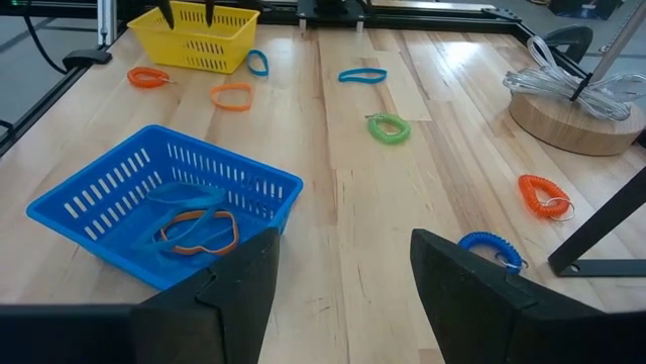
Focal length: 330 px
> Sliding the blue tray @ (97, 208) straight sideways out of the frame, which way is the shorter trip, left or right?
left
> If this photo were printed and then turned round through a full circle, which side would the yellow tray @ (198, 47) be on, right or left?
left
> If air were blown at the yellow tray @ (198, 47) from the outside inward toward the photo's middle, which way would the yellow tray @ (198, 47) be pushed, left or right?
right
